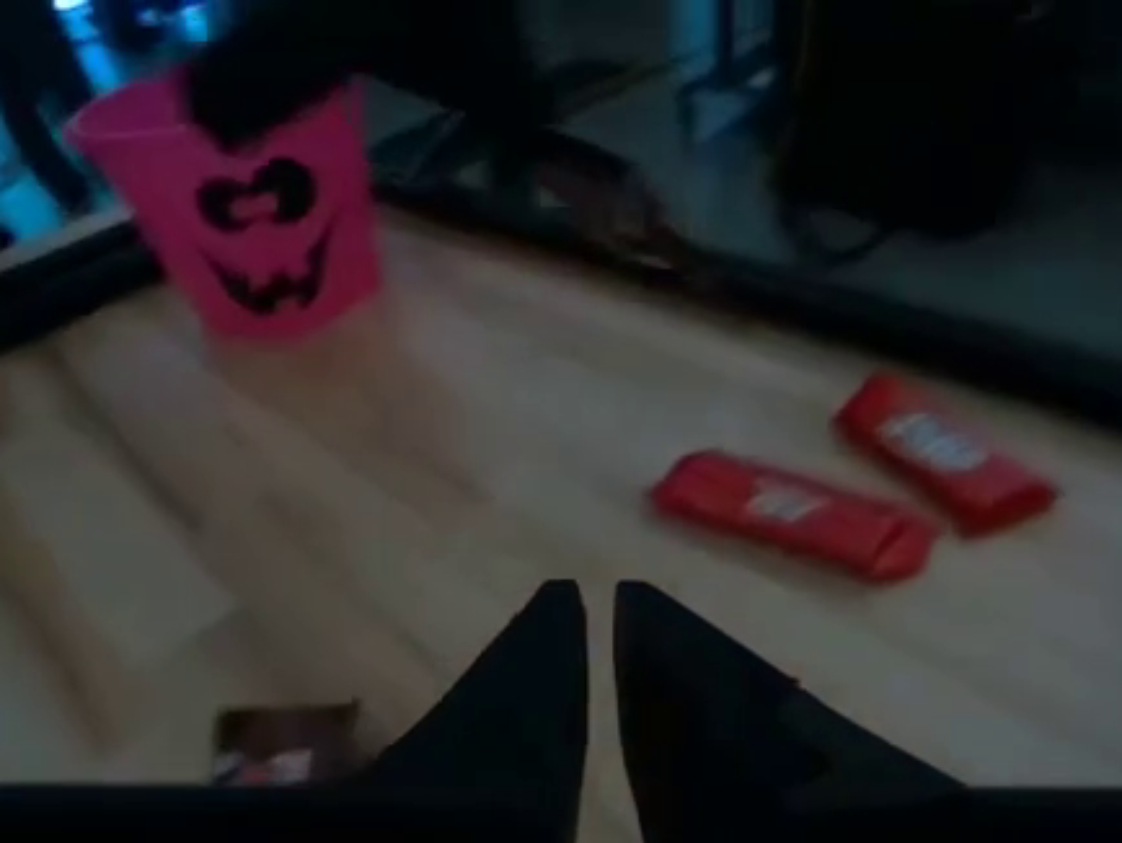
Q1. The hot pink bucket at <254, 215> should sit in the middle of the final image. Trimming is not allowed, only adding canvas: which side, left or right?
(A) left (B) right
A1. (A)

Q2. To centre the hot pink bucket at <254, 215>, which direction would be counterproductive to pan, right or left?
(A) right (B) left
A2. (A)

